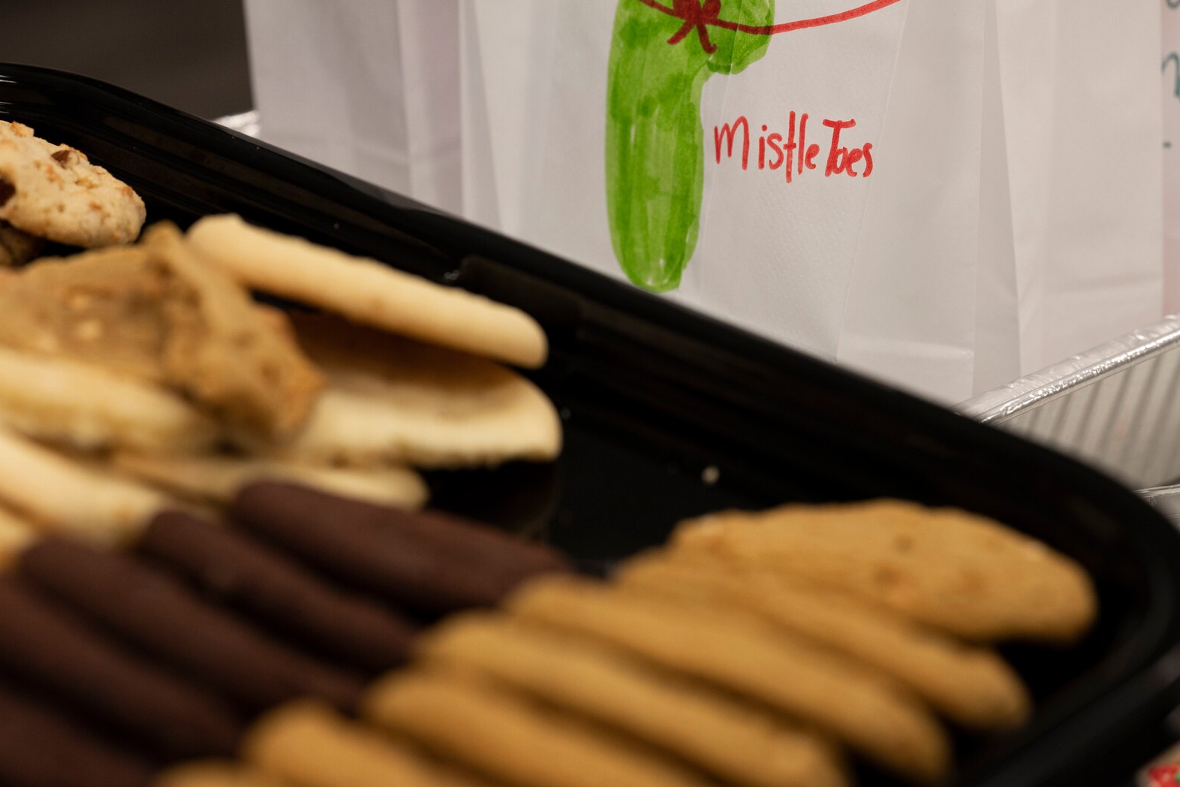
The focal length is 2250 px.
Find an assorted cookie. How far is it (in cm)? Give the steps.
Position in the image: (369, 293)
Endpoints: (189, 233), (546, 350)
Size in pixels = √((546 - 189)² + (350 - 233)²) = 376 px
Real size ≈ 6.3 cm
Distance from the camera = focal length · real size / size in pixels = 2250 · 6.3 / 376 = 37.7 cm
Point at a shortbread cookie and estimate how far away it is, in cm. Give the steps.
Position in the image: (752, 665)
Endpoints: (527, 584), (947, 743)
Size in pixels = √((947 - 527)² + (743 - 584)²) = 449 px
Real size ≈ 6.1 cm
Distance from the camera = focal length · real size / size in pixels = 2250 · 6.1 / 449 = 30.6 cm
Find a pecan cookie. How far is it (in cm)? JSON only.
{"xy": [158, 327], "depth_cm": 36.9}
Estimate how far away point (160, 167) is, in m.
0.492
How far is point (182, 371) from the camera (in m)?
0.350
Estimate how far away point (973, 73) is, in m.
0.540
